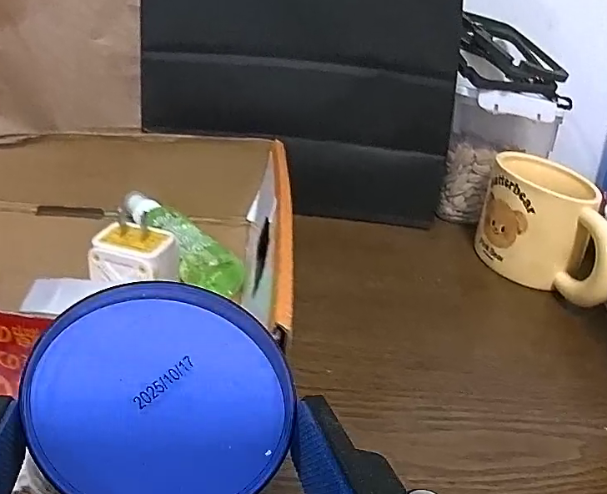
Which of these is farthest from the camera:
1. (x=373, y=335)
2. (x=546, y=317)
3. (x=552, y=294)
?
(x=552, y=294)

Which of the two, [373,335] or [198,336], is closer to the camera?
[198,336]

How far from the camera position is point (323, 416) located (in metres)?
0.107

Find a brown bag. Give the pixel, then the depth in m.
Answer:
(52, 18), 0.392 m

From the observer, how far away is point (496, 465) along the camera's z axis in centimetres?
21.9

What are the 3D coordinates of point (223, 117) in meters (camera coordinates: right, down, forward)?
(-0.061, -0.104, 0.397)

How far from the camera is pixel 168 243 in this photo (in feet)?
0.839

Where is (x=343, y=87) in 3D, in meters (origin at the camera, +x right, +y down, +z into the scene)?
(0.036, -0.123, 0.387)

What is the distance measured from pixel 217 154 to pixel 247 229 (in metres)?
0.061

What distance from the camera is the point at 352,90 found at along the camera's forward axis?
15.30 inches

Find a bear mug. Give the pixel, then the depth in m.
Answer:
(538, 235), 0.352 m

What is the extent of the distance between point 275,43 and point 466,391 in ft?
0.908

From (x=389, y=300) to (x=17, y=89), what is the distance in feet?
1.270

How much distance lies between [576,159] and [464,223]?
0.210 metres

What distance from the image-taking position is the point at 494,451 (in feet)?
0.745

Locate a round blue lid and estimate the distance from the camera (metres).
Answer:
(157, 407), 0.107 metres

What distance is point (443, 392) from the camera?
260 millimetres

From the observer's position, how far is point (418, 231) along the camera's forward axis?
1.406ft

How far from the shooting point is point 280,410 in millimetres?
115

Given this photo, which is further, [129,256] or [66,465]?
[129,256]

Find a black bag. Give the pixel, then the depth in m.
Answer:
(298,9), 0.362 m
